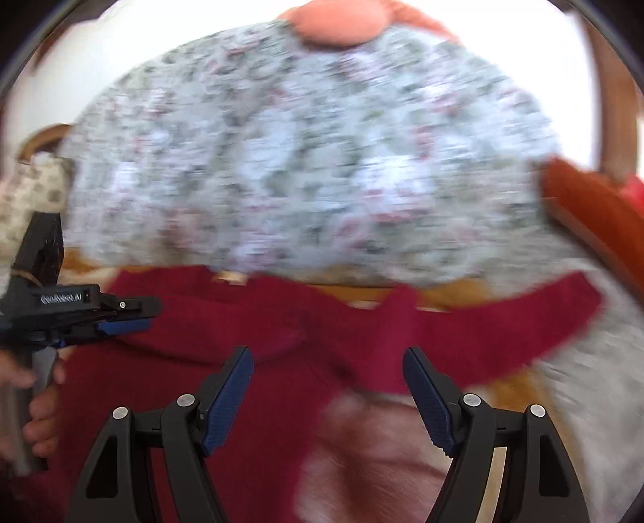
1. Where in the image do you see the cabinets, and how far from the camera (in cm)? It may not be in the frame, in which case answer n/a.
n/a
